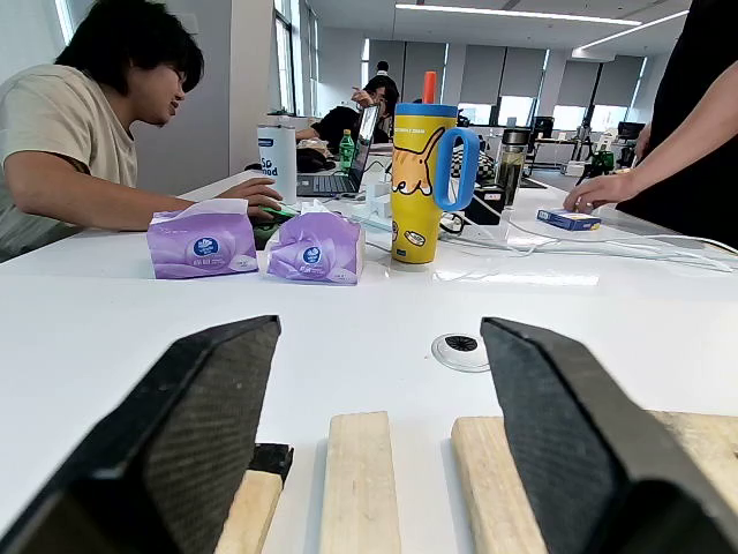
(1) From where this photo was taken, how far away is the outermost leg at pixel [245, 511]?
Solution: around 6.6 in
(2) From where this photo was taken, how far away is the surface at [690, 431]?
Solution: around 8.2 in
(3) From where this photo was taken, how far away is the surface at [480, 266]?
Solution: around 21.0 in
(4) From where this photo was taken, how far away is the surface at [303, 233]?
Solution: around 17.7 in
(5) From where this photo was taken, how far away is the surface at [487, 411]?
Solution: around 10.0 in
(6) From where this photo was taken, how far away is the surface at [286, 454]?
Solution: around 7.7 in
